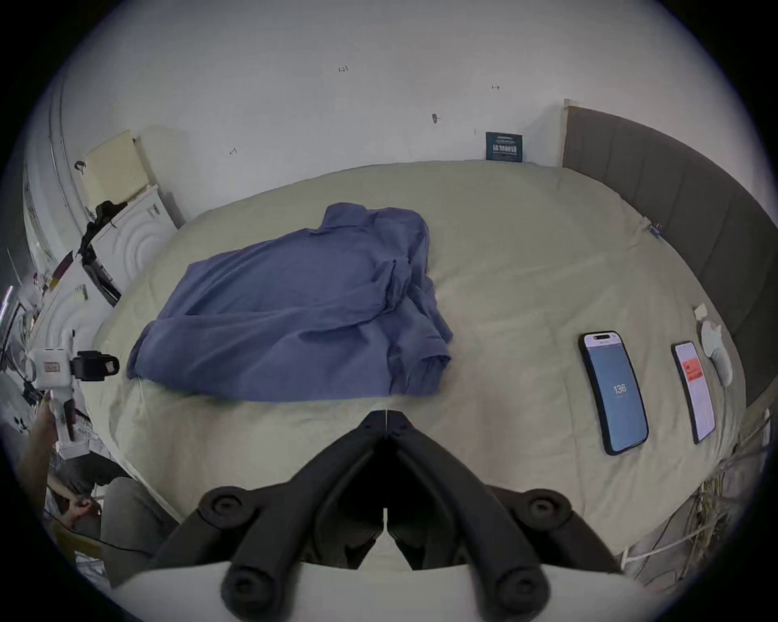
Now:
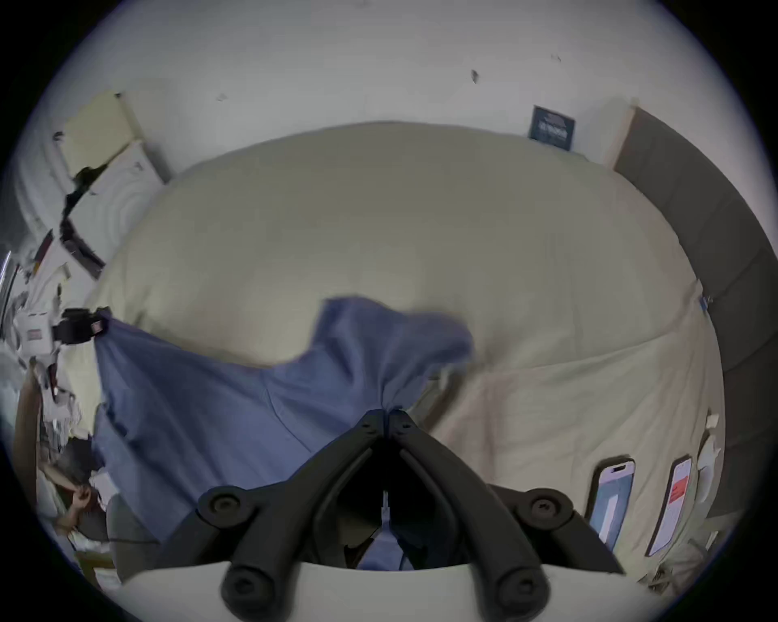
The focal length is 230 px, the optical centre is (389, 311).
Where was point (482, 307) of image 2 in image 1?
[450, 249]
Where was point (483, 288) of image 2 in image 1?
[449, 240]
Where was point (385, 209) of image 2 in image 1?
hidden
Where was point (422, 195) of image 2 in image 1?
[402, 203]
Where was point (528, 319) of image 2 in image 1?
[484, 251]
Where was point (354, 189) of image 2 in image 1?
hidden
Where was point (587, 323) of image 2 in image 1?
[531, 249]
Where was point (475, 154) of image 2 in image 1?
[439, 176]
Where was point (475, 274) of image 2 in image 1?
[442, 235]
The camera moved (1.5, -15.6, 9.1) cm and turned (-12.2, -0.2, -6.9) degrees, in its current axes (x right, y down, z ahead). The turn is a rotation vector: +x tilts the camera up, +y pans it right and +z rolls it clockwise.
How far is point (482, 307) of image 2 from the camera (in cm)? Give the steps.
In image 1: (450, 249)
Lens distortion: small
Without the rotation = (450, 249) rotated by (12.2, 0.2, 6.9) degrees = (467, 201)
Parallax in y = 201 − 307 = -106 px
Pixels from centre = 201 − 311 = -110 px
Depth = (focal length × move down − pixels from centre × move ahead) / parallax = (230 × (-15.6) − (-110) × 9.1) / (-106) = (-3588 − (-1001)) / (-106) = -2587 / (-106) = 24.4 cm
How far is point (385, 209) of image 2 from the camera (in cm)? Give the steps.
In image 1: hidden, so can't triangulate
Estimated depth ≈ 32.9 cm
